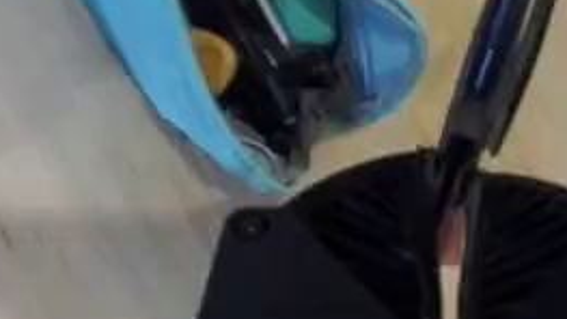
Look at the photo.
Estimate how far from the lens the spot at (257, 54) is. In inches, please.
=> roughly 15 in
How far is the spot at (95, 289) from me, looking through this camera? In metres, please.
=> roughly 0.40 m
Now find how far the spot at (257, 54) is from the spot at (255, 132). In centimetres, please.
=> roughly 4 cm
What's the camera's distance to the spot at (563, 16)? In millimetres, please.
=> roughly 493 mm
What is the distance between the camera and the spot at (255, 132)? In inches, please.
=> roughly 15 in
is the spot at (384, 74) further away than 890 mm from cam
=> no
